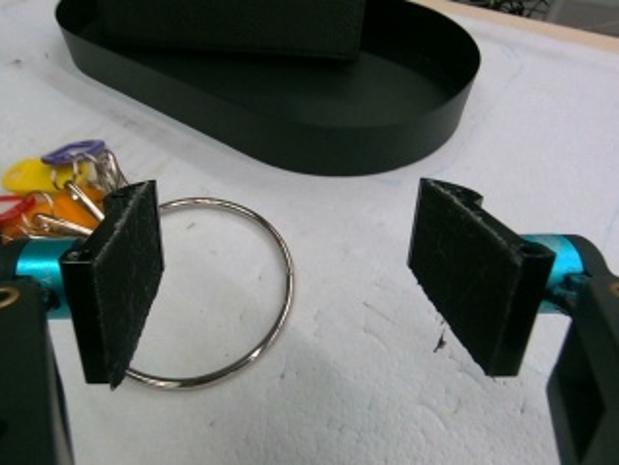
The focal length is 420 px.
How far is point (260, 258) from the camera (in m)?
0.178
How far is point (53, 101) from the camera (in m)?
0.270
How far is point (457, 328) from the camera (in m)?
0.090
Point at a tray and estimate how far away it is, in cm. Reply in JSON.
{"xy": [343, 130], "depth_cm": 18.7}
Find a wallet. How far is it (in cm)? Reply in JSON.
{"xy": [294, 28], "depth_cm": 26.6}
